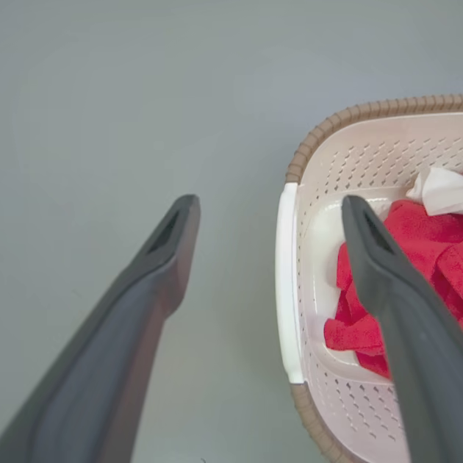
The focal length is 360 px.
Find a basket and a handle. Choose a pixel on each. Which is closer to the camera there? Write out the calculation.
Basket: at (375, 155), depth ≈ 29.0 cm
Handle: at (286, 279), depth ≈ 18.9 cm
Depths: 18.9 < 29.0
Answer: handle
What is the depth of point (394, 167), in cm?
31.4
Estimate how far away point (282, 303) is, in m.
0.187
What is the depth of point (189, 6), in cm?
42.5
